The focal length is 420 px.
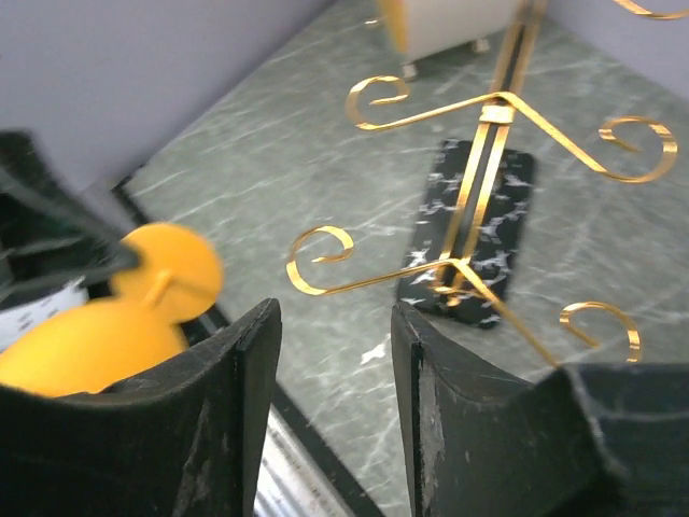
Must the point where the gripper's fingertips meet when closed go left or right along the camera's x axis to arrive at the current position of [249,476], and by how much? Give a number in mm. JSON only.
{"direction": "left", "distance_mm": 23}

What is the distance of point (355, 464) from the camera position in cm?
53.5

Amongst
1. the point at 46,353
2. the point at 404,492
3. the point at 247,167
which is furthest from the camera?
the point at 247,167

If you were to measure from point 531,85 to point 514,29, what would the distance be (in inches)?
12.94

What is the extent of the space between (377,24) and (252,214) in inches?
15.98

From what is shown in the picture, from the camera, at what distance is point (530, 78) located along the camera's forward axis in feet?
2.171

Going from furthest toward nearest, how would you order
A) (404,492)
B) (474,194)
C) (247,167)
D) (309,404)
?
(247,167), (309,404), (404,492), (474,194)

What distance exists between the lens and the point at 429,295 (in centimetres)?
56.6

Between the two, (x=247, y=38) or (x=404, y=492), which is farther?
(x=247, y=38)

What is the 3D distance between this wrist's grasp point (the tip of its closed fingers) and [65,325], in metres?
0.118

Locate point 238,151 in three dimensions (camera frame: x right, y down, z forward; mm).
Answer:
(-192, -175, 709)

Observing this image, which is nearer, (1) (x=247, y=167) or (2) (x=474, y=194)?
(2) (x=474, y=194)

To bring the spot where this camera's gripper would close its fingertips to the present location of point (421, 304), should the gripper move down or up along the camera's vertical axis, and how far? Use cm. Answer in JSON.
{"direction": "down", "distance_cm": 4.8}

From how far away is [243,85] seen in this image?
0.752 metres

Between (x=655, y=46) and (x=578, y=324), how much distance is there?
0.414 meters

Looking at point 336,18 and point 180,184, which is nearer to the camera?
point 180,184

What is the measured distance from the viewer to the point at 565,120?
2.070ft

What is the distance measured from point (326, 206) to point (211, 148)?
0.239m

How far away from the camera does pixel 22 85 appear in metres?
0.552

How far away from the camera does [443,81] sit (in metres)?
0.686

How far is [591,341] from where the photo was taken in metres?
0.531

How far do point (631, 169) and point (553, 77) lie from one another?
0.188m

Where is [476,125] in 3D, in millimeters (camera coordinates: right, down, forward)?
(191, -201, 652)

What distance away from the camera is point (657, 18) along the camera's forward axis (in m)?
0.549

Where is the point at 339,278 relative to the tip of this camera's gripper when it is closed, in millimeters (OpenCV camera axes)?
(-16, 16, 464)

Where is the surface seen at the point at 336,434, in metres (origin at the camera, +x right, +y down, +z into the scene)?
(-0.021, 0.233, 0.550)

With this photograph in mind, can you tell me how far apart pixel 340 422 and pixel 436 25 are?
0.540 metres
